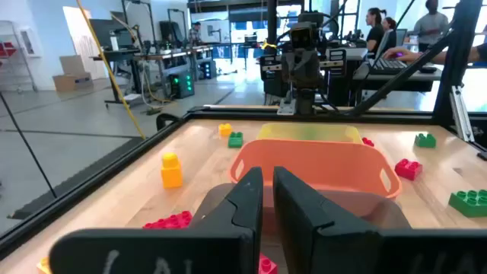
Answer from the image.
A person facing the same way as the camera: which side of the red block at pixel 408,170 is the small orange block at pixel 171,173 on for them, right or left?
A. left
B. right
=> A.
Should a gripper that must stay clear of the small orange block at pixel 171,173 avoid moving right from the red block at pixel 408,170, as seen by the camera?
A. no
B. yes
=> A.
